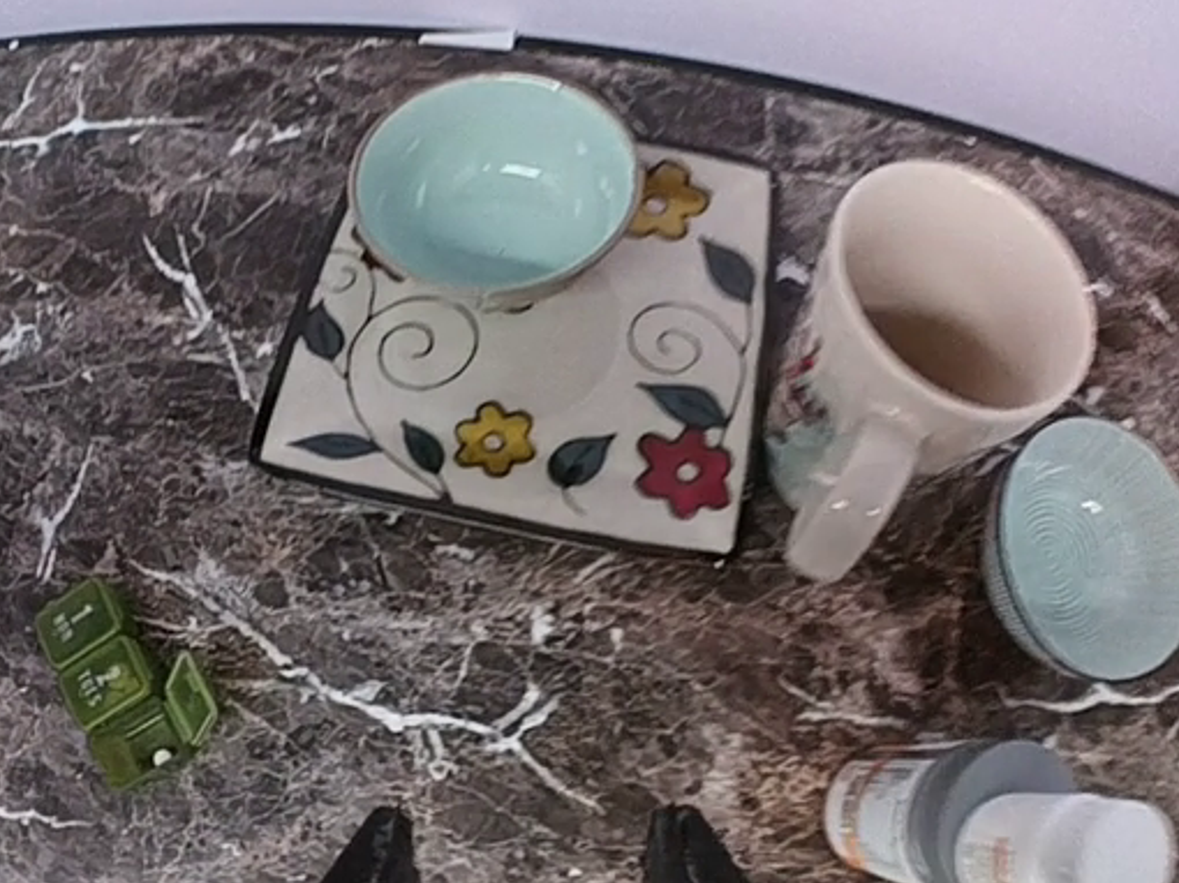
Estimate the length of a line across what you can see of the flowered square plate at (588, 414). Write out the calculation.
True span: about 20.7 cm
Opposite edges: (301, 298), (756, 363)
Span in the image = sqrt((756 - 301)^2 + (363 - 298)^2) = 460 px
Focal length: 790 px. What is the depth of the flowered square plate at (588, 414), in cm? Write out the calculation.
Distance from the camera = focal length * true span / span in the image = 790 * 20.7 / 460 = 35.5 cm
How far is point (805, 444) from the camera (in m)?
0.28
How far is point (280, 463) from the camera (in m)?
0.32
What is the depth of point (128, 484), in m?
0.34
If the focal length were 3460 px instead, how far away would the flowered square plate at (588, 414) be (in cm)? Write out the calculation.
Distance from the camera = focal length * true span / span in the image = 3460 * 20.7 / 460 = 155.7 cm
